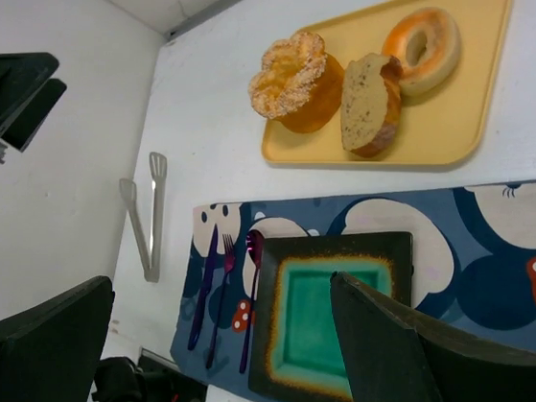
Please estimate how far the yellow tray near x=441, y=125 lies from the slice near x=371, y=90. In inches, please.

3.4

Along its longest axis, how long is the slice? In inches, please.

4.6

